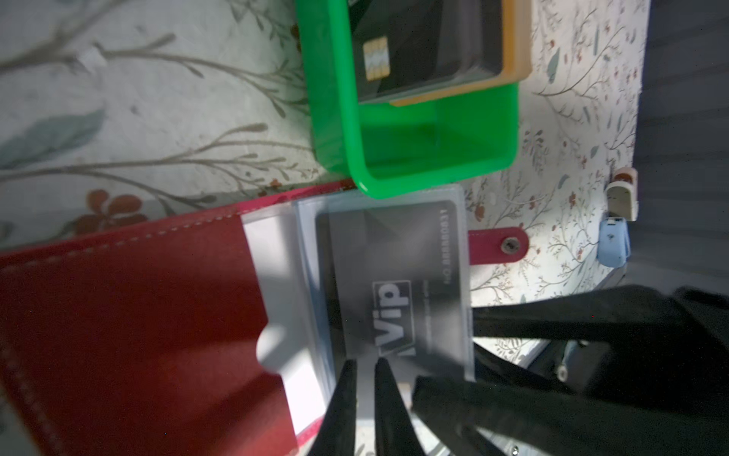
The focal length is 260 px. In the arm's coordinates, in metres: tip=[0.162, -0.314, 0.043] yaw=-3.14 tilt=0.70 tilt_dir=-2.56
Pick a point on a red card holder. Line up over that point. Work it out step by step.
Red card holder: at (118, 315)
Going straight down, the gripper lands at: (338, 353)
Offset right in the image: about -0.066 m
Offset up in the image: about 0.030 m
Image right, in the arm's axes = (cos(yaw), sin(yaw)) = (cos(-3.14), sin(-3.14)) = (-1.000, -0.002)
Image up, in the arm's axes = (-sin(yaw), cos(yaw)) = (0.002, -1.000)
Move = offset right * image right + offset up * image up = -0.066 * (-1.000, -0.002) + 0.030 * (0.002, -1.000) = (0.066, -0.030) m
New position = tip + move = (0.162, -0.314) + (0.066, -0.030) = (0.228, -0.344) m
Distance to move = sqrt(0.066^2 + (-0.030)^2) = 0.072 m
Lined up before the move (within 0.02 m)? 0.072 >= 0.02, so no
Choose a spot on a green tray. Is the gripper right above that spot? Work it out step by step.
Green tray: at (394, 185)
Going straight down, the gripper lands at: (338, 353)
Offset right in the image: about 0.004 m
Offset up in the image: about 0.064 m
Image right, in the arm's axes = (cos(yaw), sin(yaw)) = (cos(-3.14), sin(-3.14)) = (-1.000, -0.002)
Image up, in the arm's axes = (-sin(yaw), cos(yaw)) = (0.002, -1.000)
Move = offset right * image right + offset up * image up = 0.004 * (-1.000, -0.002) + 0.064 * (0.002, -1.000) = (-0.004, -0.064) m
New position = tip + move = (0.162, -0.314) + (-0.004, -0.064) = (0.158, -0.378) m
Distance to move = sqrt((-0.004)^2 + (-0.064)^2) = 0.064 m
Lined up (within 0.02 m)? 0.064 >= 0.02, so no
